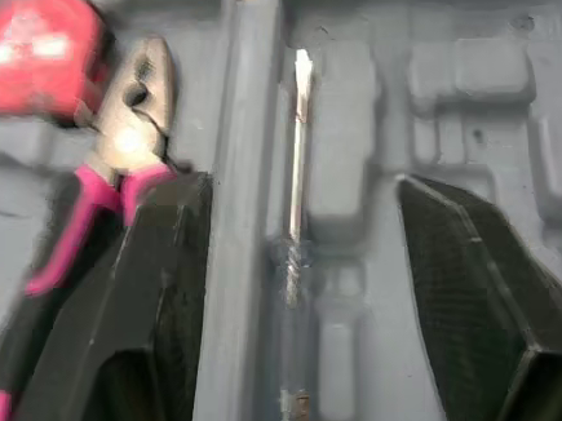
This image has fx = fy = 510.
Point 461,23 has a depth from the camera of 16 cm.
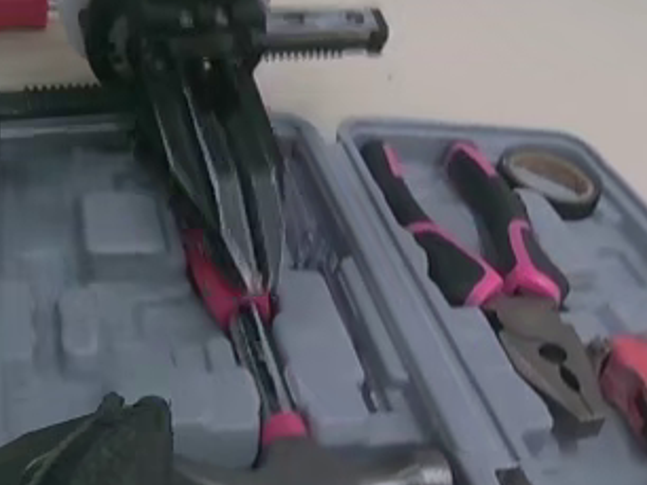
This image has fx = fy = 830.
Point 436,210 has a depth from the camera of 30 cm.
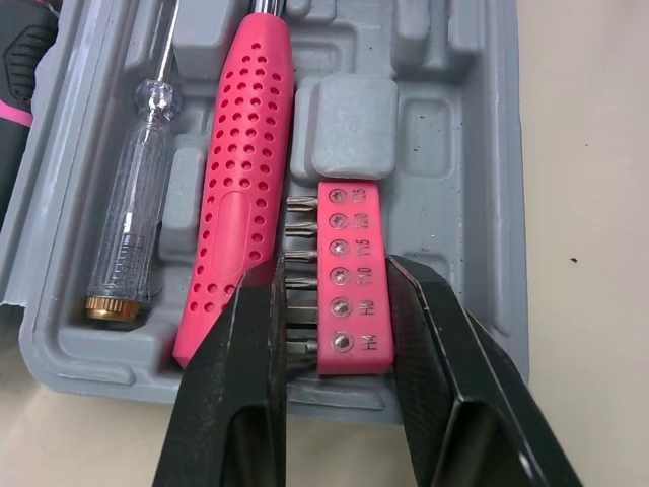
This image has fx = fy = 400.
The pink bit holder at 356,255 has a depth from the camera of 10 cm.
